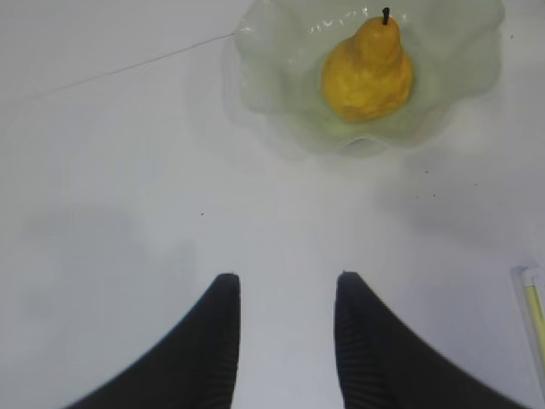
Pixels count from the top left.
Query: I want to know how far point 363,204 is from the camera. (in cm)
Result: 36.3 centimetres
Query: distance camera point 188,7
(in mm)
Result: 486 millimetres
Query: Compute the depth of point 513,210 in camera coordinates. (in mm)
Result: 336 millimetres
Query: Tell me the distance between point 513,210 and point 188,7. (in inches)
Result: 15.2 inches
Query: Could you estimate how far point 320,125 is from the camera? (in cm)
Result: 39.2 centimetres
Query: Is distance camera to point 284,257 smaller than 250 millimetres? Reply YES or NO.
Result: NO
